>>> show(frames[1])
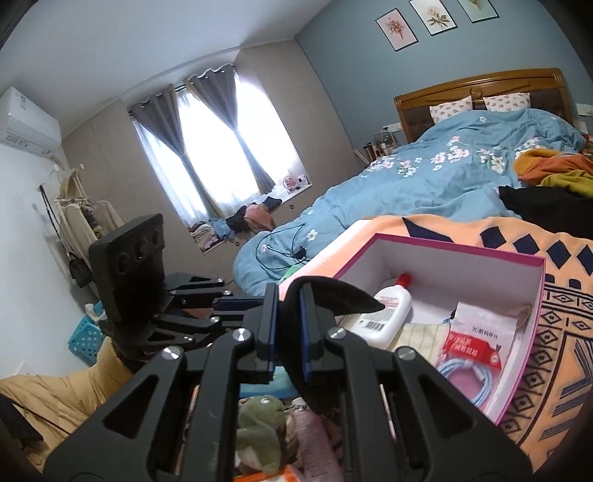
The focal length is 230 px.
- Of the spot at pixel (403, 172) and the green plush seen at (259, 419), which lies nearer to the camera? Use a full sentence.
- Of the spot at pixel (403, 172) and the green plush seen at (259, 419), the shallower in depth is the green plush seen at (259, 419).
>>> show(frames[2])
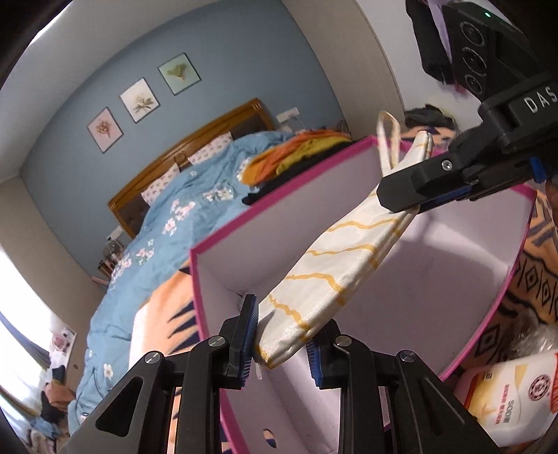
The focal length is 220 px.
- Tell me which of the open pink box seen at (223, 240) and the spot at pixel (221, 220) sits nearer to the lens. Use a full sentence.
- Of the spot at pixel (221, 220) and the open pink box seen at (223, 240), the one nearer the lens is the open pink box seen at (223, 240).
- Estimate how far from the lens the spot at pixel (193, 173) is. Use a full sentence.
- The estimated depth of the spot at pixel (193, 173) from the camera is 56.4 inches.
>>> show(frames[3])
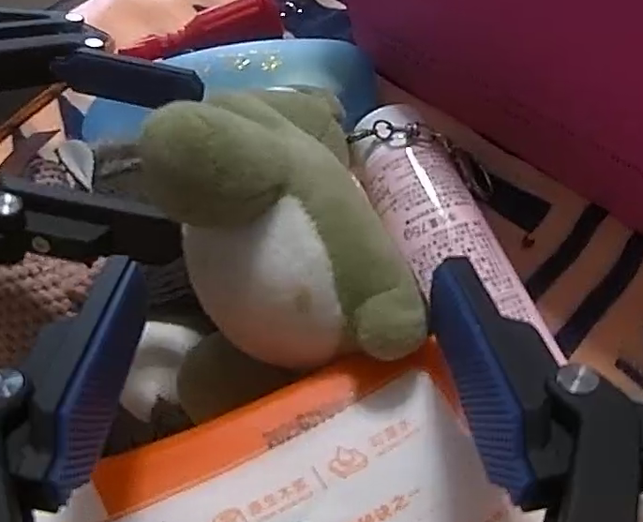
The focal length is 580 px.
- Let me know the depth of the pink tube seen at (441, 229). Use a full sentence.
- The estimated depth of the pink tube seen at (441, 229) from the camera is 7.6 inches.
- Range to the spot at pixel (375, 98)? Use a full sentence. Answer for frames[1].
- The estimated depth of the spot at pixel (375, 98) from the camera is 81.3 inches.
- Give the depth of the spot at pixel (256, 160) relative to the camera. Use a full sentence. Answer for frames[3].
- Seen from the camera, the spot at pixel (256, 160) lies at a depth of 4.6 inches.
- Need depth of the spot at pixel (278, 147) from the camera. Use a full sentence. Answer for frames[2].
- The spot at pixel (278, 147) appears at a camera distance of 36.3 inches.
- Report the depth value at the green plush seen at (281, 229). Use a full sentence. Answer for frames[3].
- The camera depth at the green plush seen at (281, 229) is 4.7 inches.
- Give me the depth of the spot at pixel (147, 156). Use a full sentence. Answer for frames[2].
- The z-distance from the camera to the spot at pixel (147, 156) is 64.6 inches.
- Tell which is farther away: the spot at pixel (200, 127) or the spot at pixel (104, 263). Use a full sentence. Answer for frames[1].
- Between the spot at pixel (104, 263) and the spot at pixel (200, 127), the one that lies farther from the camera is the spot at pixel (200, 127).
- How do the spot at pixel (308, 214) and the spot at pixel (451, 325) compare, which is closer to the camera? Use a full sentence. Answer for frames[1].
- In the depth comparison of the spot at pixel (308, 214) and the spot at pixel (451, 325), the closer one is the spot at pixel (451, 325).
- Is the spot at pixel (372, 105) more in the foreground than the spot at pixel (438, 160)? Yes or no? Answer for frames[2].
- no
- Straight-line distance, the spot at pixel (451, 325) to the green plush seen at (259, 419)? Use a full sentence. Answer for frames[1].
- The distance from the spot at pixel (451, 325) to the green plush seen at (259, 419) is 10.4 inches.
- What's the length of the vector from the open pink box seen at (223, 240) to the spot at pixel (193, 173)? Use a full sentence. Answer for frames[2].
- Between the open pink box seen at (223, 240) and the spot at pixel (193, 173), the distance is 56.3 inches.
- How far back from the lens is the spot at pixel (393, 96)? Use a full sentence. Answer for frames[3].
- The distance from the camera to the spot at pixel (393, 96) is 10.6 inches.
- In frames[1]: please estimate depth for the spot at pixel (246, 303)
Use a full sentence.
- The camera sees the spot at pixel (246, 303) at a depth of 7.3 inches.
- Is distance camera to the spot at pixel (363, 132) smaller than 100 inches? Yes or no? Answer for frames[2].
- yes
